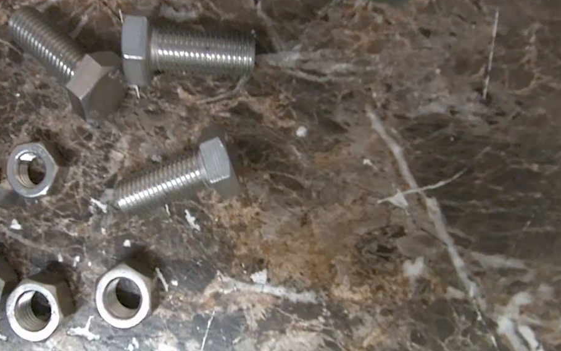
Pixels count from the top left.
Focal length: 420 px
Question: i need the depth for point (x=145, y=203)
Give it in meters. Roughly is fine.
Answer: 0.16 meters.

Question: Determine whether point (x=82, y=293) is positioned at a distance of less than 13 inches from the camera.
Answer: Yep.

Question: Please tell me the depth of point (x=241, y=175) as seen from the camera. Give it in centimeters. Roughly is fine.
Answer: 17 centimeters.

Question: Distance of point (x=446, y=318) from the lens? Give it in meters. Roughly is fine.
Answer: 0.18 meters.

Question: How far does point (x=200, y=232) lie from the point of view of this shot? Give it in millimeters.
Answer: 172 millimeters.

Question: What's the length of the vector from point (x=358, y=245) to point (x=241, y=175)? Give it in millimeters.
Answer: 55 millimeters.

